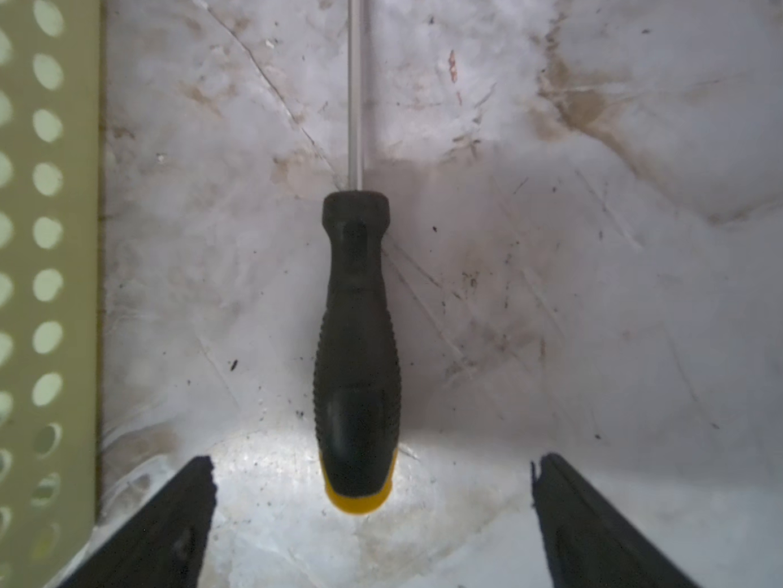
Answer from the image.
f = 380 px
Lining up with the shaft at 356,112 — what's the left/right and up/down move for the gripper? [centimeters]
0.5 cm left, 7.1 cm up
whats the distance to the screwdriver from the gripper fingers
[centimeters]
About 0.8 cm
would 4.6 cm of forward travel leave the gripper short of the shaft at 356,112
Yes
